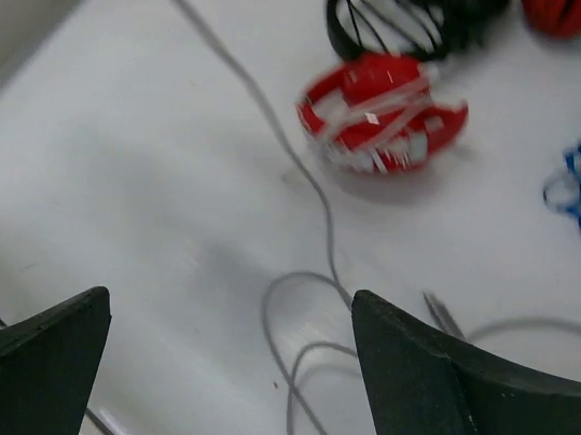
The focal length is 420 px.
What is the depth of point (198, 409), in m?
0.391
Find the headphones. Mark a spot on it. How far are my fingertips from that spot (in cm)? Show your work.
Where the fingertips would meet: at (228, 297), depth ≈ 14.9 cm
Headphones: at (390, 128), depth ≈ 35.1 cm
Forward = object depth − fingertip depth = 35.1 − 14.9 = 20.2 cm
Right of the fingertips ≈ 12.7 cm
Down from the fingertips ≈ -11.5 cm
Distance = √(forward² + right² + down²) = √(20.2² + 12.7² + (-11.5)²) = 26.5 cm
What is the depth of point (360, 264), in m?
0.401
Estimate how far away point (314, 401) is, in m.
0.368
